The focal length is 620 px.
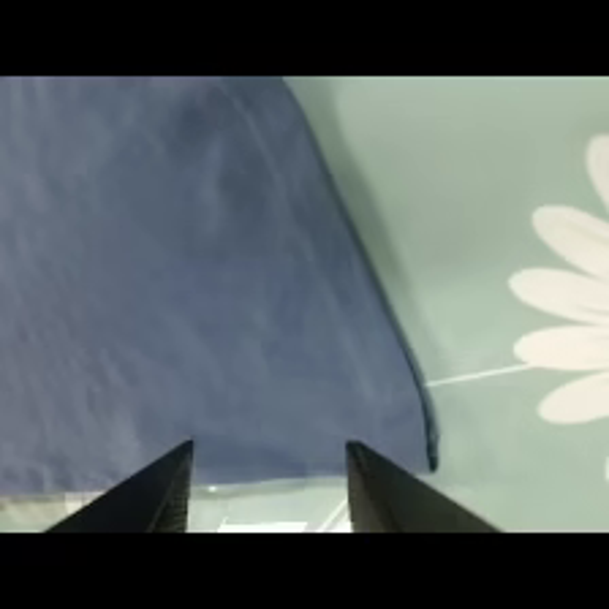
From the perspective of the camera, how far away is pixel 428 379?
0.766 feet

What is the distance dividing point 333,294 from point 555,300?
8.0 cm

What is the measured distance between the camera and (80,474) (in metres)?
0.385

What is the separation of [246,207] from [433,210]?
7.7 centimetres

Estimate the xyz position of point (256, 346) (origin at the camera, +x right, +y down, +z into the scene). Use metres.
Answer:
(-0.003, 0.004, 0.273)

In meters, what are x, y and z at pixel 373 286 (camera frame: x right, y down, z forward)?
(0.041, -0.019, 0.232)

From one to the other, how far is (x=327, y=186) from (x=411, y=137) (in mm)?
36

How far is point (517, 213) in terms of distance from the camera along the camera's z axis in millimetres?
195

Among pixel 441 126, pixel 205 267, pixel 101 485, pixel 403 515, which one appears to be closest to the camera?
pixel 403 515

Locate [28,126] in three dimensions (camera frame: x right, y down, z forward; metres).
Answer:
(-0.113, -0.102, 0.299)

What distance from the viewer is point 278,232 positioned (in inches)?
9.71

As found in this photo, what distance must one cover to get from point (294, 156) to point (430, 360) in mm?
91

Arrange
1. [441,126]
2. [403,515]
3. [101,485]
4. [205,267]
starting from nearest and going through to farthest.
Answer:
[403,515] → [441,126] → [205,267] → [101,485]

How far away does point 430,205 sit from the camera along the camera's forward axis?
0.209 metres

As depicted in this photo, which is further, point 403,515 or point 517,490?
point 517,490

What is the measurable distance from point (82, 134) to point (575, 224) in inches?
8.18

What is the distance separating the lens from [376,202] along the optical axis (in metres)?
0.220

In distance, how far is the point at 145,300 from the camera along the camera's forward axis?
0.301 m

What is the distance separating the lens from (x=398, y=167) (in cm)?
21.1

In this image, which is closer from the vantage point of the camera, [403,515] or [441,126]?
[403,515]

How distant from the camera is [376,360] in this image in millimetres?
242

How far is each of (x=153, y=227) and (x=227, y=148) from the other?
56 millimetres
